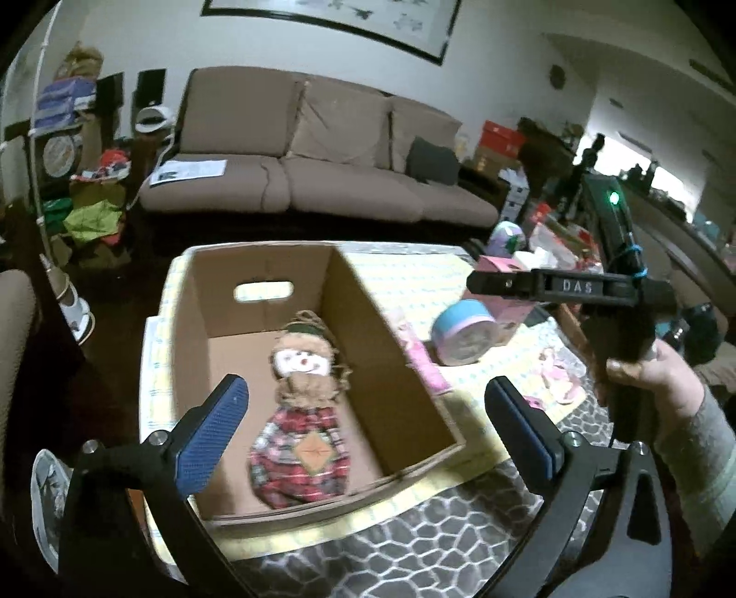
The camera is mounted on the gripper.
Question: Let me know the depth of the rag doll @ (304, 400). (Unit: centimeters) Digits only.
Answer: 30

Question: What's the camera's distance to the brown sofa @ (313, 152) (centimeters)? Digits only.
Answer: 133

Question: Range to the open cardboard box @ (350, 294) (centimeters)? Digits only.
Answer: 33

